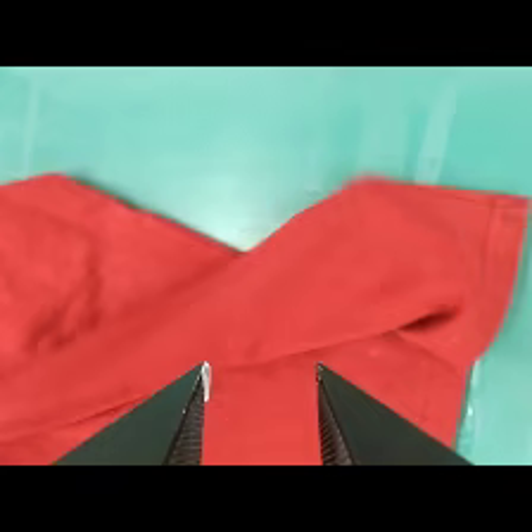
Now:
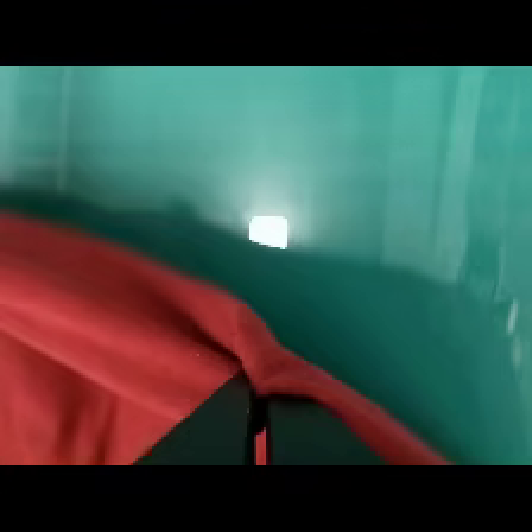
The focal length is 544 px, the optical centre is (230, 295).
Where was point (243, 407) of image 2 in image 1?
on the gripper
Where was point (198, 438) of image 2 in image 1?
on the gripper
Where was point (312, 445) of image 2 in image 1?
on the gripper
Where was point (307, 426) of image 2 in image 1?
on the gripper
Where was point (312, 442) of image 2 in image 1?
on the gripper
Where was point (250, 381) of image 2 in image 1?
on the gripper
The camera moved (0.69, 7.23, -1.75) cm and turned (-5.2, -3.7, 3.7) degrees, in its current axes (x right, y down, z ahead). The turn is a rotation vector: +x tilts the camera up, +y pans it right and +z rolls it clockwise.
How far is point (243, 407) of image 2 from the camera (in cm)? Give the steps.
In image 1: it moves with the camera, so can't triangulate
Estimated depth ≈ 13.3 cm
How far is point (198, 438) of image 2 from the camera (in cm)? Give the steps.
In image 1: it moves with the camera, so can't triangulate
Estimated depth ≈ 11.5 cm
